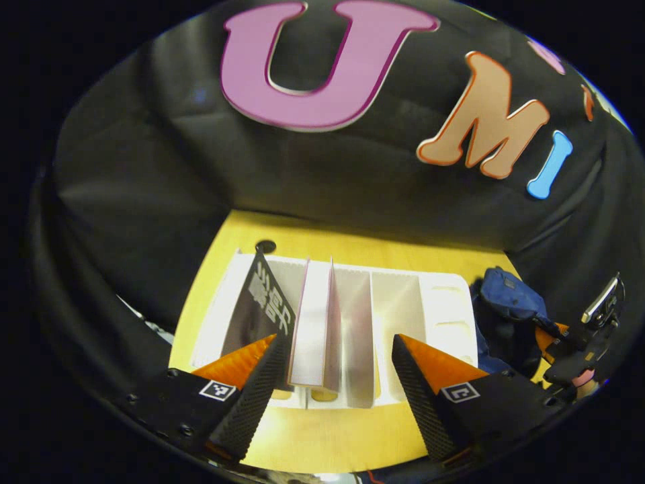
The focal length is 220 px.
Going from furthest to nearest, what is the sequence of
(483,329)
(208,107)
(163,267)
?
1. (163,267)
2. (483,329)
3. (208,107)

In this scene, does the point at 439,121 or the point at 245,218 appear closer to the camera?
the point at 439,121

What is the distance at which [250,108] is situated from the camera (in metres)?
0.288

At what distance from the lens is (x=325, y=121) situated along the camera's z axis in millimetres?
302

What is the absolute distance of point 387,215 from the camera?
547mm

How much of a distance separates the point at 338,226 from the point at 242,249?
30.8 cm

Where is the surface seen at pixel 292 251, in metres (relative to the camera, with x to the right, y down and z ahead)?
(-0.080, 0.027, 0.567)

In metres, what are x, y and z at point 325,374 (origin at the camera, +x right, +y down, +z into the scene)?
(0.000, 0.123, 0.146)

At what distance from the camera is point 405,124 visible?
0.305 metres

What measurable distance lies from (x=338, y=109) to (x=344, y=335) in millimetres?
452

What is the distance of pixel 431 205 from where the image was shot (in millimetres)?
498

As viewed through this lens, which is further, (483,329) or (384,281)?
(483,329)

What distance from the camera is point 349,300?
360mm

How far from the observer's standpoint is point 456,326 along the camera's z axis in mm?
272

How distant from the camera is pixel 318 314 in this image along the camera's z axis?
0.629ft

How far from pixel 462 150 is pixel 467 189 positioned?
0.143 m

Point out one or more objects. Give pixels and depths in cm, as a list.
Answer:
- shelf (443, 316): 27.6 cm

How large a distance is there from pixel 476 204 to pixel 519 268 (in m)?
0.600
